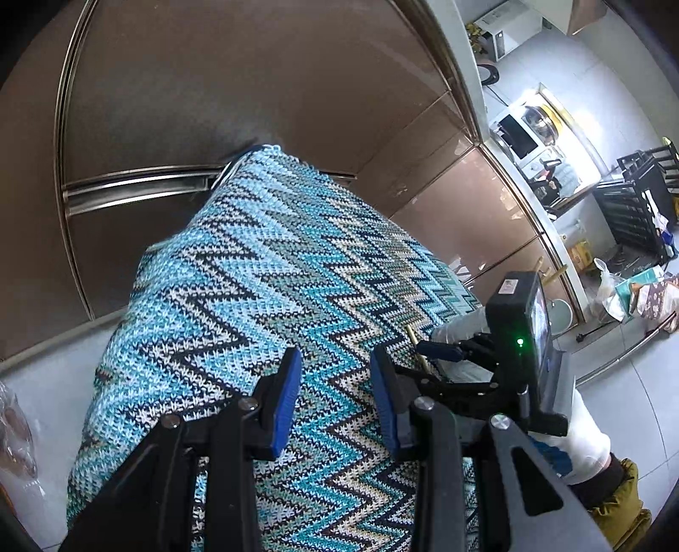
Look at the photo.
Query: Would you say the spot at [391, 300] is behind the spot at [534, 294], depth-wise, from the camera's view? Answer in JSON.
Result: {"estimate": true}
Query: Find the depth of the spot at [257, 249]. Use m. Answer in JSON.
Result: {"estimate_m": 0.221}
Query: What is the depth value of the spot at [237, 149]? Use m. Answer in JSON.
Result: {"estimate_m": 0.288}
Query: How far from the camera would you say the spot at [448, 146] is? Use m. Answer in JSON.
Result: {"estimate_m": 0.717}
